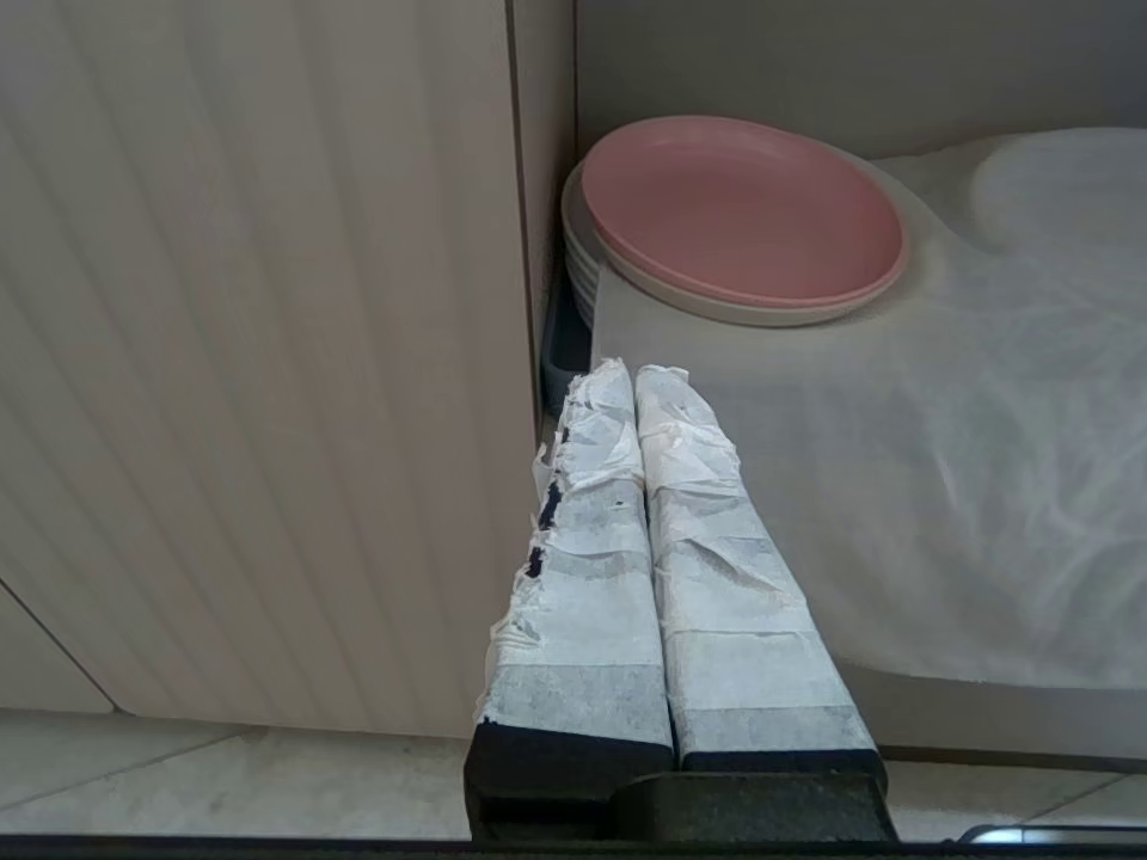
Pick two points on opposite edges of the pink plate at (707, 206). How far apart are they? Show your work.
Physical size ≈ 20.1 cm
Edge pixels: (582, 181), (906, 246)
Size in pixels = √((906 - 582)² + (246 - 181)²) = 330 px
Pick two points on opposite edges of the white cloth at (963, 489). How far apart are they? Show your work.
Physical size ≈ 40.9 cm
Edge pixels: (963, 147), (963, 679)
Size in pixels = 679 - 147 = 532 px
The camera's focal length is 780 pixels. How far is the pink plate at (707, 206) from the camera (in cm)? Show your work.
Depth = focal length × physical size / size in pixels = 780 × 20.1 / 330 = 47.5 cm
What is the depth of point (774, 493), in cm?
46.7
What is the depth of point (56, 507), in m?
0.514
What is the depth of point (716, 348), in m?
0.437
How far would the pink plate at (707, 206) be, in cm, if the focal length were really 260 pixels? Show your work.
Depth = focal length × physical size / size in pixels = 260 × 20.1 / 330 = 15.8 cm
